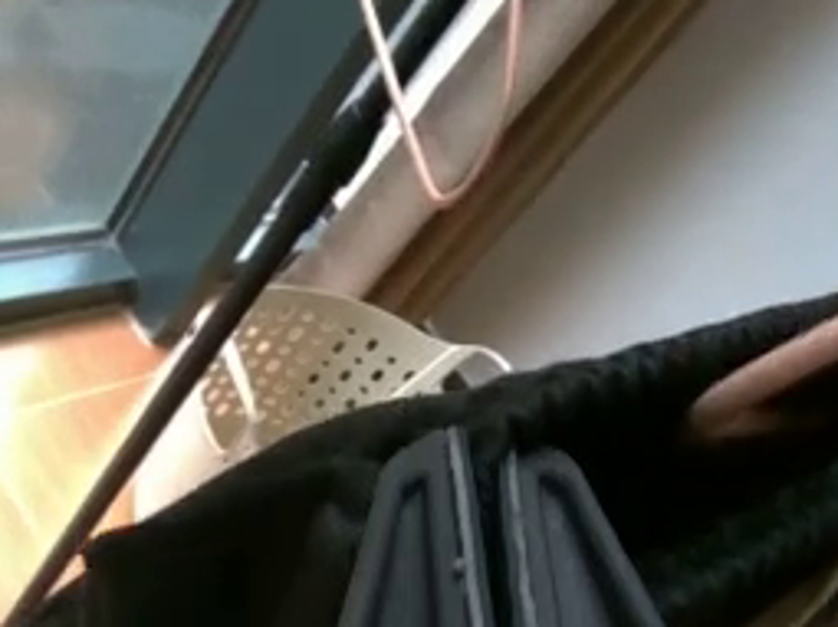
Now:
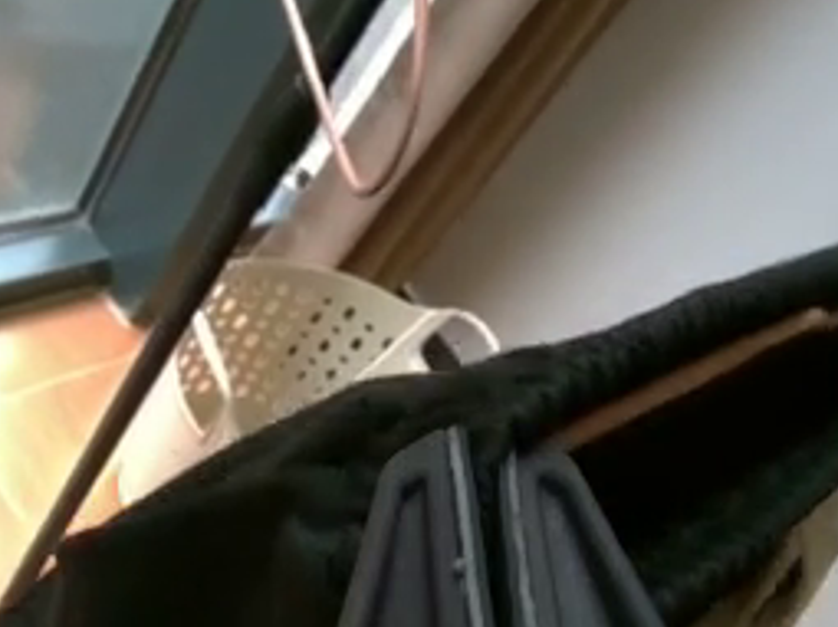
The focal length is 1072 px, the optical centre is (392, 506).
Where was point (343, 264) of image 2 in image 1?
[368, 295]
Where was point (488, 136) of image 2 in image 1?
[517, 176]
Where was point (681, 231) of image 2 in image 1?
[705, 279]
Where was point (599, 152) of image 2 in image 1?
[627, 197]
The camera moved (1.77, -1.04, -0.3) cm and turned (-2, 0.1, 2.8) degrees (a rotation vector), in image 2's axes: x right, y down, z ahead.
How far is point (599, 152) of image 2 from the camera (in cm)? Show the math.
In image 1: (627, 197)
Lens distortion: small
With the camera's turn undone = (627, 197) rotated by (2, -0.1, -2.8) degrees = (611, 145)
Disparity in x = 611 - 599 = 12 px
Pixels from centre = 611 - 392 = 219 px
Depth = (focal length * move right - pixels from centre * move ahead) / disparity = (1072 * 1.77 - 219 * (-0.3)) / 12 = (1897.44 - (-65.7)) / 12 = 1963.14 / 12 = 163.6 cm
